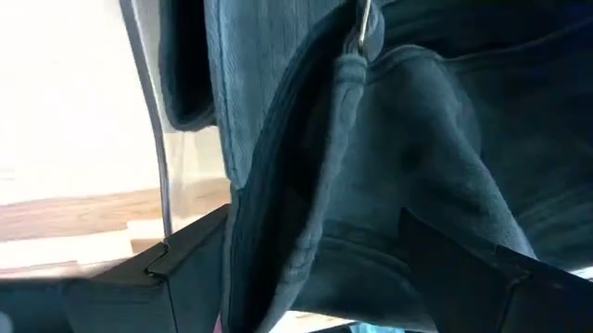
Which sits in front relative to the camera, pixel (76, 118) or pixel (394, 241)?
Measured from the camera, the closer of pixel (76, 118) and pixel (394, 241) is pixel (394, 241).
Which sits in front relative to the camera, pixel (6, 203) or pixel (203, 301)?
Measured from the camera, the closer of pixel (6, 203) and pixel (203, 301) is pixel (203, 301).
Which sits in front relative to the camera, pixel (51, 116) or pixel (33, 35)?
Measured from the camera, the closer of pixel (51, 116) and pixel (33, 35) is pixel (33, 35).
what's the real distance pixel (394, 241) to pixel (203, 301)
Measured in 3D, the distance from pixel (394, 241) to pixel (203, 301) is 77 millimetres.
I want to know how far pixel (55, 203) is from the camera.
From the viewpoint of this photo, pixel (55, 203) is 193 millimetres away.
